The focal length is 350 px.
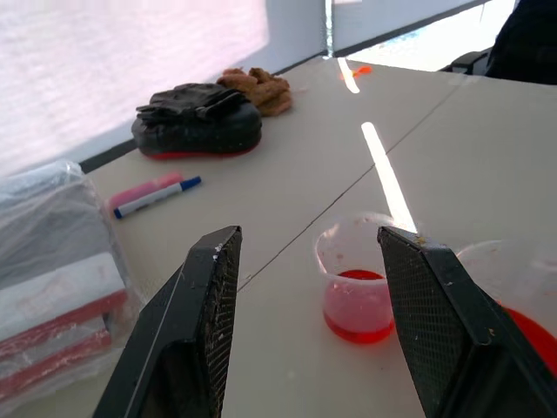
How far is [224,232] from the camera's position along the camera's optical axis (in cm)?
9.4

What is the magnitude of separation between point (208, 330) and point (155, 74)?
0.86m

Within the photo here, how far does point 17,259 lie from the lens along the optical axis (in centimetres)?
34.8

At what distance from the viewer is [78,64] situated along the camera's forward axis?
682mm

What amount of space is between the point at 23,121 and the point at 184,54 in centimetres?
37.9

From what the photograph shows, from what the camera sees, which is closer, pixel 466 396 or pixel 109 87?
pixel 466 396

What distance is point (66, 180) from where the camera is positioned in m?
0.47

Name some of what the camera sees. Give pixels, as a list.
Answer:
- narrower cup (362,293)

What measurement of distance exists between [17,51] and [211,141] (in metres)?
0.41

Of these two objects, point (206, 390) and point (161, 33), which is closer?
point (206, 390)

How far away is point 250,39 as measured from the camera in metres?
0.96

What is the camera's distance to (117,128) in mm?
789

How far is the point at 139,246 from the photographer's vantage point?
16.98 inches

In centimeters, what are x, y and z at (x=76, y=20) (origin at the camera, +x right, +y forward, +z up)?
(-38.5, 64.9, 36.2)

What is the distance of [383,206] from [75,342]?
0.36 m

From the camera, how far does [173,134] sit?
0.55 metres

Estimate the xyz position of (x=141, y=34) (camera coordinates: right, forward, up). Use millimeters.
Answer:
(-298, 744, 384)
